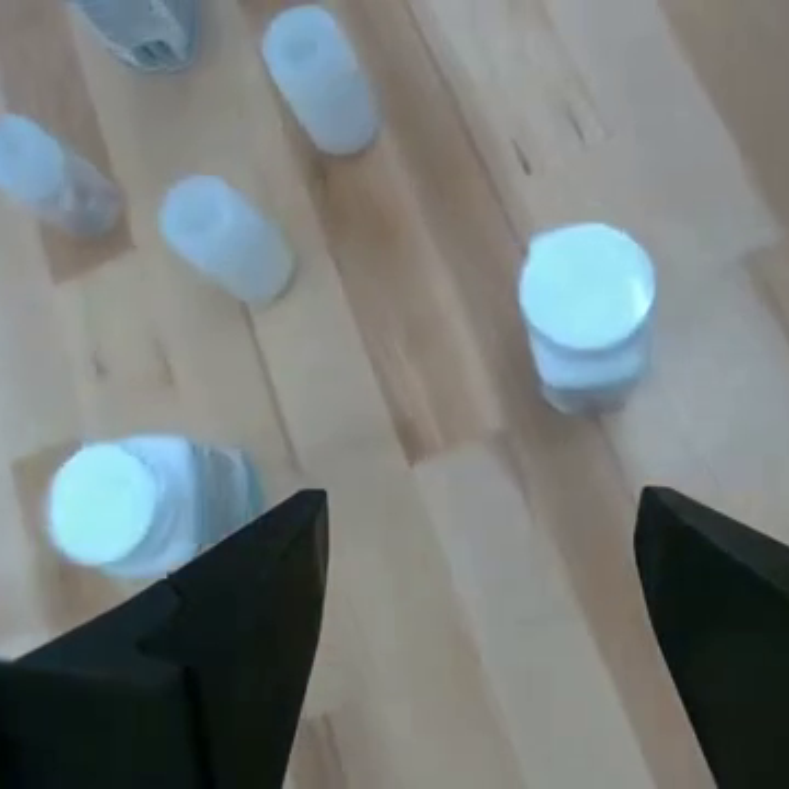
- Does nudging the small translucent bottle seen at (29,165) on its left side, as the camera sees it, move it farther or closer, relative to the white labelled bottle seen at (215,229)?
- closer
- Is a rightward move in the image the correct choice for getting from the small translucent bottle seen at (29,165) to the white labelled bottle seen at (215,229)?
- yes
